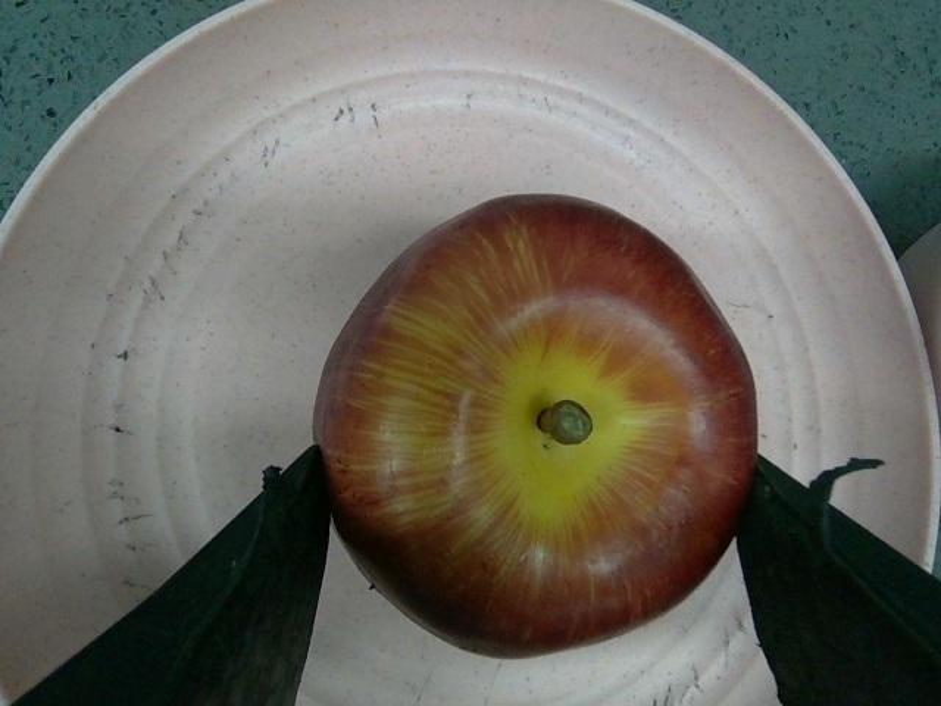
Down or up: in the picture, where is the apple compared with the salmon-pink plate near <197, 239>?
down
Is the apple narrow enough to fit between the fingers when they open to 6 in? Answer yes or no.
yes
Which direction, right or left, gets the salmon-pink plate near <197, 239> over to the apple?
right
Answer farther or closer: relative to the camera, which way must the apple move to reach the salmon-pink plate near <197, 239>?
farther
